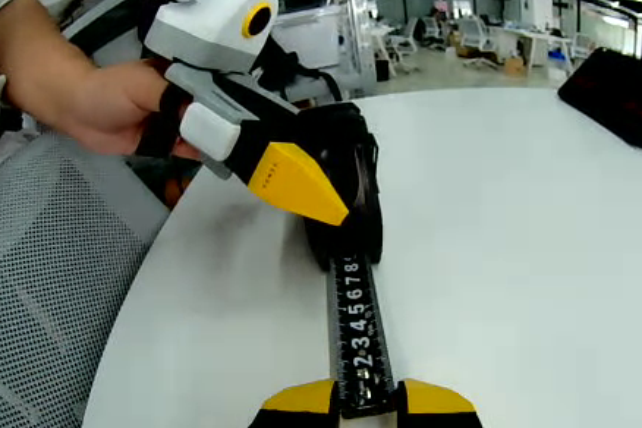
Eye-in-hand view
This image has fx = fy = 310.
Please work out how wide the tape measure is.
Answer:
Looks like 2.3 cm.
the depth at the tape measure?
Answer:
About 13.5 cm from the camera.
